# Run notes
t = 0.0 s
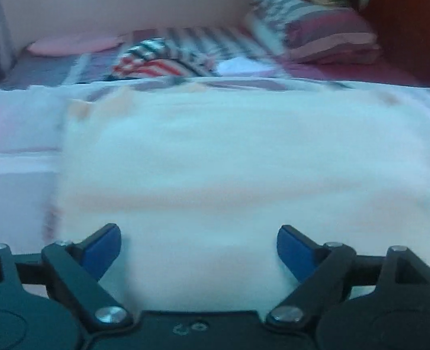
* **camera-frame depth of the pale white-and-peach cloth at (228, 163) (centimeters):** 24
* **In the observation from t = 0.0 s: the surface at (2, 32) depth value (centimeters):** 127
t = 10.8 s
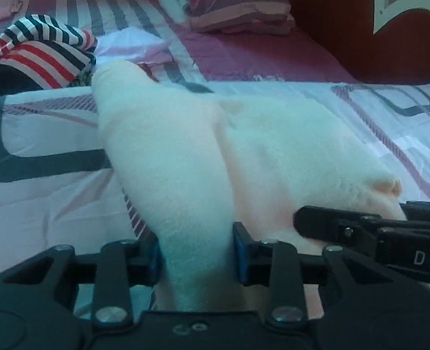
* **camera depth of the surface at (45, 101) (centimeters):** 26
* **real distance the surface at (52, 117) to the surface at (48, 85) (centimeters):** 42
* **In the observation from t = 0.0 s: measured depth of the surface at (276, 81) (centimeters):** 38
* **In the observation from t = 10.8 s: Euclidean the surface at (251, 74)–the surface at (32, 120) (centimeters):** 83
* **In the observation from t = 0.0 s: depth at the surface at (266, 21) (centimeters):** 138
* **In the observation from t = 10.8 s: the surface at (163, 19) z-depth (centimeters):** 113
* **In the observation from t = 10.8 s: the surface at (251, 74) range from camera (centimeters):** 96
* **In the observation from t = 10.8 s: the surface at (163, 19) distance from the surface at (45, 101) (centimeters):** 105
